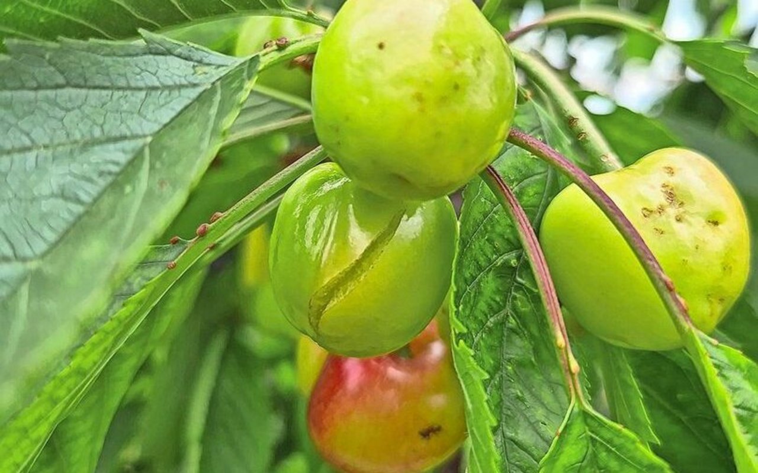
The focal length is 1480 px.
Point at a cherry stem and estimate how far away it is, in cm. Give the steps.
Position in the image: (539, 274)
Edges: (493, 167), (582, 402)
Apparent span = √((582 − 493)² + (402 − 167)²) = 251 px
Real span ≈ 2.6 cm
Distance = focal length × real span / apparent span = 1480 × 2.6 / 251 = 15.3 cm
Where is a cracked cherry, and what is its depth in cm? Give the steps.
Position in the image: (669, 231)
Edges: (559, 292), (742, 205)
Apparent span = √((742 − 559)² + (292 − 205)²) = 203 px
Real span ≈ 2.2 cm
Distance = focal length × real span / apparent span = 1480 × 2.2 / 203 = 16.0 cm
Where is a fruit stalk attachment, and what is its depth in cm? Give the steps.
Position in the image: (617, 222)
Edges: (514, 128), (691, 328)
Apparent span = √((691 − 514)² + (328 − 128)²) = 267 px
Real span ≈ 2.7 cm
Distance = focal length × real span / apparent span = 1480 × 2.7 / 267 = 15.0 cm
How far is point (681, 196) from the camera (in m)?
0.158
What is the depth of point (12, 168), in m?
0.128
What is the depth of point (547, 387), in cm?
16.8
